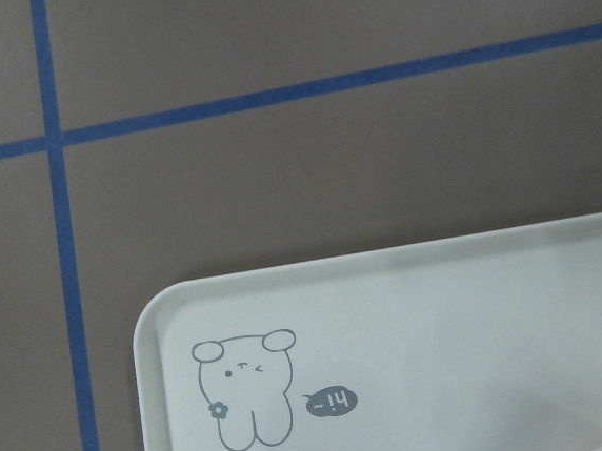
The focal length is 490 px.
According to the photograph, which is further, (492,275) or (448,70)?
(448,70)

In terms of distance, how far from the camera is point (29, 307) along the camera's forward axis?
291 mm

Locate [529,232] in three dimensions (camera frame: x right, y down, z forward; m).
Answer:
(0.128, 0.004, 0.277)

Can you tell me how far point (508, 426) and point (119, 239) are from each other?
24.8cm

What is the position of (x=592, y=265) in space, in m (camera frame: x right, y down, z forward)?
(0.164, 0.023, 0.279)

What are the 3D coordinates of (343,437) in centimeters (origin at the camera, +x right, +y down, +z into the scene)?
(2.4, 11.8, 27.0)

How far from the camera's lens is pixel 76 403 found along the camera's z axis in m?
0.281

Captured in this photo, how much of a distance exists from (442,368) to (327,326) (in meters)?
0.068

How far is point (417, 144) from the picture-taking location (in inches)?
11.68

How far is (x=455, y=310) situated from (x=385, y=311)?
0.039 meters

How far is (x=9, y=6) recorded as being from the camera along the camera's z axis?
323 mm

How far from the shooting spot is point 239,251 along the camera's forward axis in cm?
29.1

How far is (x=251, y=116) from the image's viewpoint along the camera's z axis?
0.997 feet

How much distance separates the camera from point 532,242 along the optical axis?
0.925ft

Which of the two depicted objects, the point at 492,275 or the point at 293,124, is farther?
the point at 293,124

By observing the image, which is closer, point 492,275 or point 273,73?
point 492,275

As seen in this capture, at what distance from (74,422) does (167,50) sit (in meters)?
0.234

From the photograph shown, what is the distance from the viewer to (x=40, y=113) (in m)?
0.310

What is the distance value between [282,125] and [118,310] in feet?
0.490

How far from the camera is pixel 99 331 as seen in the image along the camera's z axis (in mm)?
287

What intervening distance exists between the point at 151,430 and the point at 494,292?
20.8 centimetres
